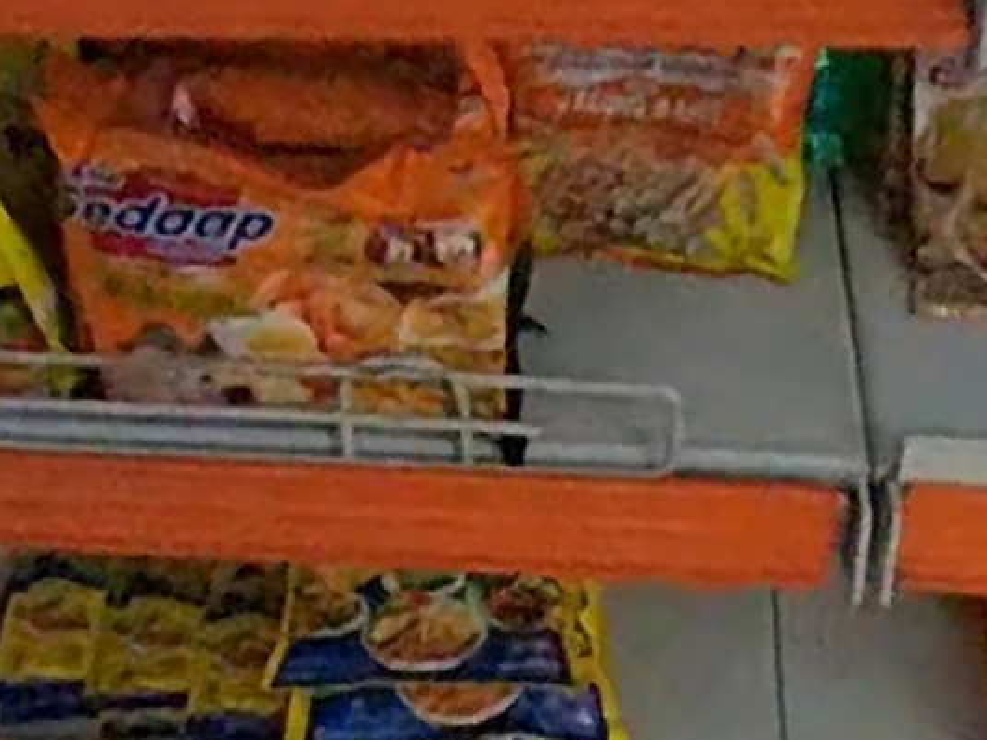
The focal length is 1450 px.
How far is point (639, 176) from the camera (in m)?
0.493
